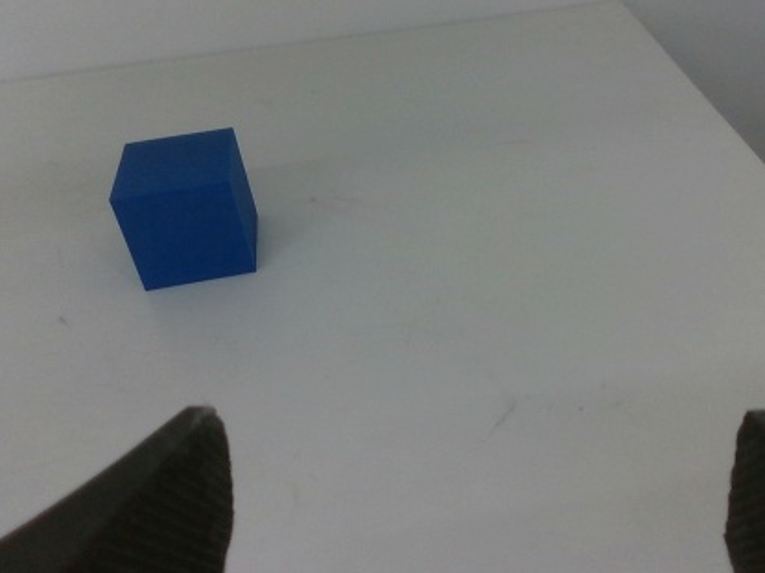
the solid blue cube located at (183, 201) left or right of hand = left
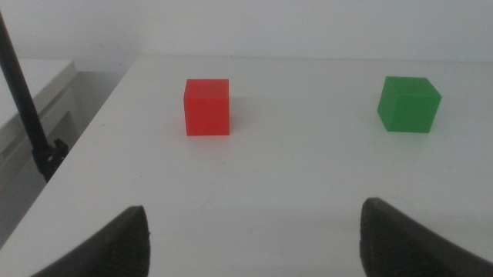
the thin black rod located at (11, 66) left or right of hand = left
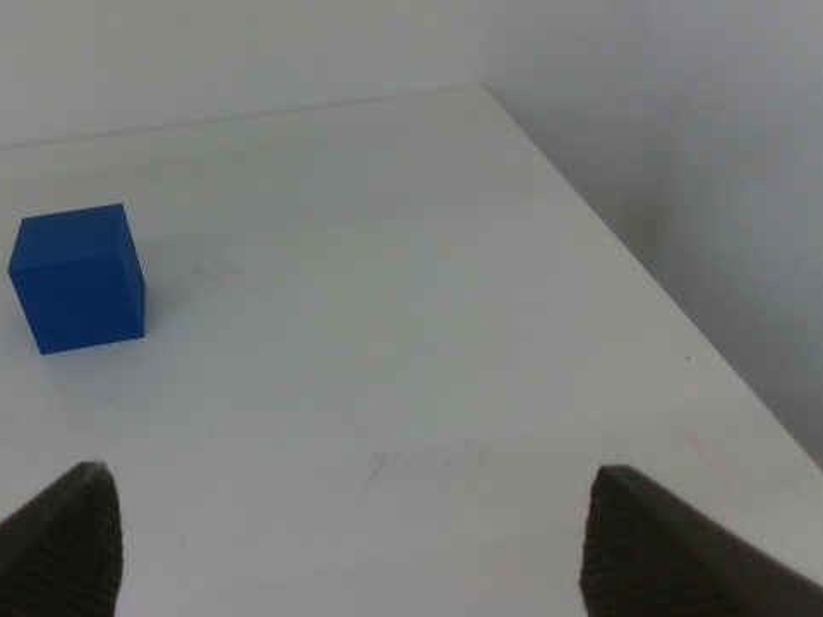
the solid blue cube located at (76, 271) left or right of hand = left
